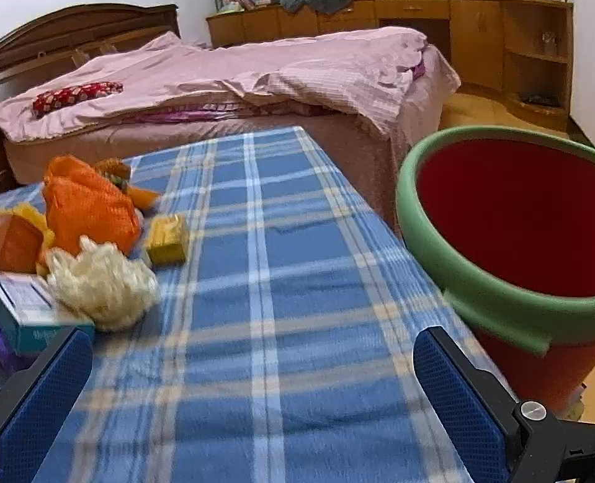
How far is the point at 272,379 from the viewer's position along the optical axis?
173 millimetres

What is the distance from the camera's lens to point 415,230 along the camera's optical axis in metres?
0.246

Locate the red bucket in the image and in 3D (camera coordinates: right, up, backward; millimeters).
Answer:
[543, 221], at (269, 17, -355)

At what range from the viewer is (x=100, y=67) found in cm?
196.9

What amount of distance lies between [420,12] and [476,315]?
10.110ft

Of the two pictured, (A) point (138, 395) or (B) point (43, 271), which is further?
(B) point (43, 271)

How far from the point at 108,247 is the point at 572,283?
0.445 metres

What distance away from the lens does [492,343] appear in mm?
204

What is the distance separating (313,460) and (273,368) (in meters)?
0.054

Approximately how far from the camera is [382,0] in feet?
8.523

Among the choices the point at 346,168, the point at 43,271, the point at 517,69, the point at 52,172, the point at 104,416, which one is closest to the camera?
the point at 104,416

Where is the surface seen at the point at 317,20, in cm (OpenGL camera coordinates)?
(21.0, 186.3, -287.7)

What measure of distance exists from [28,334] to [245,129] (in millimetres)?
845

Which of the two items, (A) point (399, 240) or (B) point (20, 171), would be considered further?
(B) point (20, 171)

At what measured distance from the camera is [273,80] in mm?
879

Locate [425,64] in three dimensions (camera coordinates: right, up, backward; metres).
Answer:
(0.571, 0.749, -1.473)

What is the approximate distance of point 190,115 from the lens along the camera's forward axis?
102.3cm

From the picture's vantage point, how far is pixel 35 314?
0.171 meters
